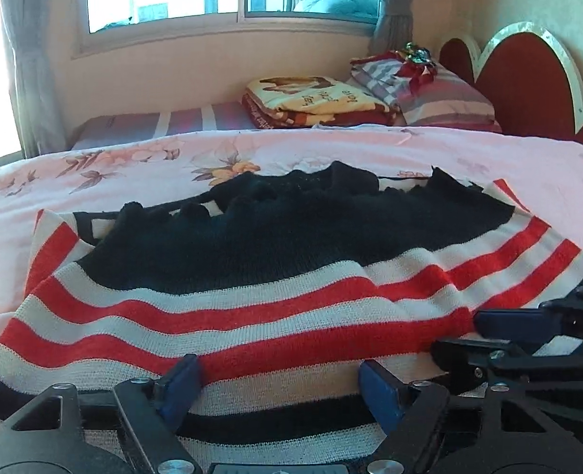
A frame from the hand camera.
sensor-to-point column 441, row 416 distance: 7.8 cm
farther target (point column 481, row 331, point column 446, row 282): point column 446, row 282
point-to-point distance point column 179, row 338–point column 446, row 282: 15.7 cm
range to point column 32, row 116: 135.0 cm
far object point column 141, row 191 vs point column 314, row 306: point column 141, row 191
point column 179, row 338 z-depth: 16.8 cm
Euclidean distance point column 314, row 306 to point column 481, row 331: 9.7 cm
